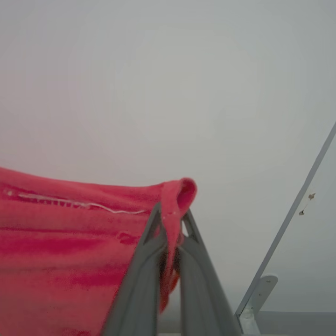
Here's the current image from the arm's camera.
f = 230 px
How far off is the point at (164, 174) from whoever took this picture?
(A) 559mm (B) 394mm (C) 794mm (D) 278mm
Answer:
(D) 278mm
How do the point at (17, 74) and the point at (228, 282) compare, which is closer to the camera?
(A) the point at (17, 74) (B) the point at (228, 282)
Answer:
(A) the point at (17, 74)
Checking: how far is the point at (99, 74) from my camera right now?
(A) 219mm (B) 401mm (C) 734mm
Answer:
(A) 219mm
